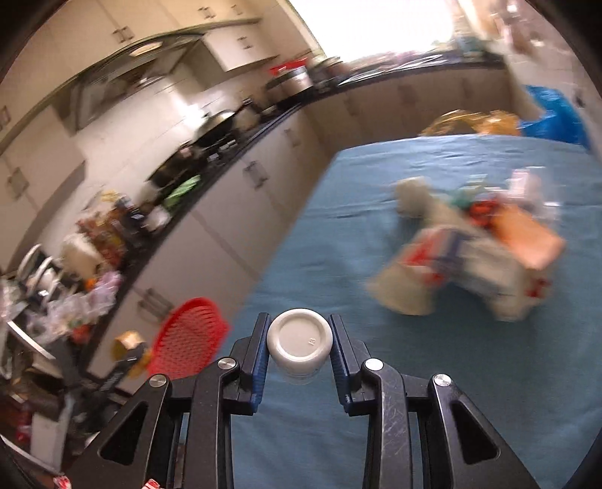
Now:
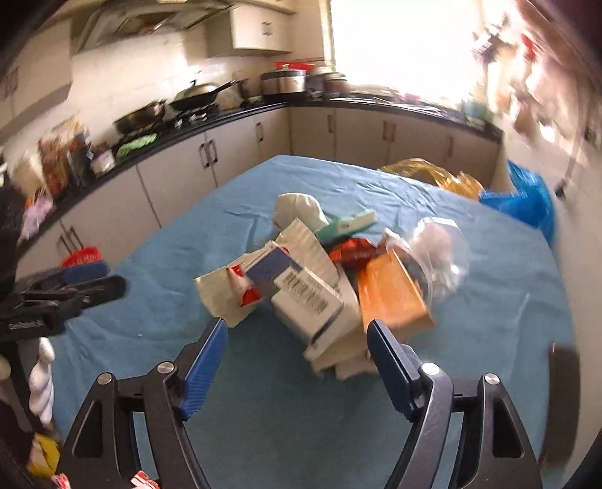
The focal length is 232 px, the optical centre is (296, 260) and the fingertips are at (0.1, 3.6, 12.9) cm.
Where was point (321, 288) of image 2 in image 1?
[492, 249]
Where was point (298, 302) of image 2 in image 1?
[488, 266]
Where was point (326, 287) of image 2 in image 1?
[494, 247]
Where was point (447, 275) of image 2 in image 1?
[548, 210]
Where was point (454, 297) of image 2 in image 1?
[558, 227]
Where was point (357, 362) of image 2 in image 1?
[524, 302]
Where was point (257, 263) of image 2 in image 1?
[442, 245]
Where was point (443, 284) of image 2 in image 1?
[550, 218]
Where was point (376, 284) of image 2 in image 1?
[510, 234]
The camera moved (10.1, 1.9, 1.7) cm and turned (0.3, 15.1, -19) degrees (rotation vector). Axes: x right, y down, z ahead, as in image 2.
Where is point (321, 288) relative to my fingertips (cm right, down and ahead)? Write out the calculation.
Match in image 1: (492, 249)
Lens distortion: too large to triangulate
Depth by eye ≈ 16.2 cm
Right of the camera = (x − centre x) × depth / focal length = (321 − 296) × 16.2 / 232 = 1.7 cm
Down from the camera = (y − centre y) × depth / focal length = (288 − 260) × 16.2 / 232 = 2.0 cm
From the fingertips = (right, down, depth) − fingertips = (1.7, 2.0, 16.2) − (0.1, 3.6, 12.9) = (1.6, -1.6, 3.3) cm
Would closing now pinch that exact spot? no
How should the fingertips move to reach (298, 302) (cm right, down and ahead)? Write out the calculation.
Match in image 1: (488, 266)
Lens distortion: too large to triangulate
Depth by eye ≈ 15.7 cm
Right of the camera = (x − centre x) × depth / focal length = (298 − 296) × 15.7 / 232 = 0.1 cm
Down from the camera = (y − centre y) × depth / focal length = (302 − 260) × 15.7 / 232 = 2.8 cm
From the fingertips = (right, down, depth) − fingertips = (0.1, 2.8, 15.7) − (0.1, 3.6, 12.9) = (0.0, -0.8, 2.8) cm
Would closing now pinch that exact spot? no
